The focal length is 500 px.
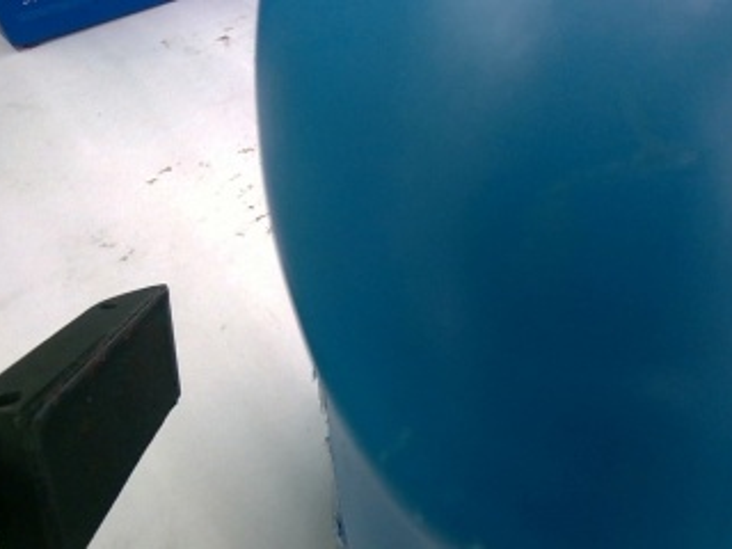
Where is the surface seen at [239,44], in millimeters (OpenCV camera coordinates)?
(-90, -163, 350)

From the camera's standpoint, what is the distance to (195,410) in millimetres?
184

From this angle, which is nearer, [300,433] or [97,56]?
[300,433]

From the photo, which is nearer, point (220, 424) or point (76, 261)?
point (220, 424)

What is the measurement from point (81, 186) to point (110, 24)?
184 millimetres

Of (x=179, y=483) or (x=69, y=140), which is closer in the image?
(x=179, y=483)

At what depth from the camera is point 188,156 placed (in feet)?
0.896

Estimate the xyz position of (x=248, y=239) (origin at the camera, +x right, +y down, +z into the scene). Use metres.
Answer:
(-0.056, -0.017, 0.236)

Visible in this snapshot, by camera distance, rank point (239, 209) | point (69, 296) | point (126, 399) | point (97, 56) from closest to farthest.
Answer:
point (126, 399)
point (69, 296)
point (239, 209)
point (97, 56)

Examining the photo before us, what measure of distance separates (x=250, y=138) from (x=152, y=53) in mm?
126

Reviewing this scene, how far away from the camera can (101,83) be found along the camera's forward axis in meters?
0.319

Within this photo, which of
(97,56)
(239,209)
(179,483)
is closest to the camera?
(179,483)

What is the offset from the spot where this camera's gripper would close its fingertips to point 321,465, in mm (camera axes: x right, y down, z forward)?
(-24, 59, 59)

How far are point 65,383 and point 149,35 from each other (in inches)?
14.27

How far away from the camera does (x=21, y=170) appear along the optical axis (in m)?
0.266

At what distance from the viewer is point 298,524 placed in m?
0.161

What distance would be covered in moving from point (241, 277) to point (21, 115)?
19.6 centimetres

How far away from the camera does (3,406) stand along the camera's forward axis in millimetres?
65

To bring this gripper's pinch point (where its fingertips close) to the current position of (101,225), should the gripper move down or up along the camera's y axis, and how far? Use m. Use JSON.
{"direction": "up", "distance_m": 0.031}

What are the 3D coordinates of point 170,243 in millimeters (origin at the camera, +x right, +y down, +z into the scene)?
(-92, -15, 234)

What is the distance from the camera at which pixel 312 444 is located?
0.176 m

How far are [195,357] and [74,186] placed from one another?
0.132m

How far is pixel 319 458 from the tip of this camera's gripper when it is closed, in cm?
8.7

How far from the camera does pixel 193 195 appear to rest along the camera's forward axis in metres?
0.255

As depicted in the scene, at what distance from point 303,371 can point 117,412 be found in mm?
115

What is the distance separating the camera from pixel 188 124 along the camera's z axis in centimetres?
29.2

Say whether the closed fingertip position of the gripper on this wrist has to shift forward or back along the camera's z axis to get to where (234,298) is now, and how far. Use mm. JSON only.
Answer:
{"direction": "forward", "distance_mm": 102}
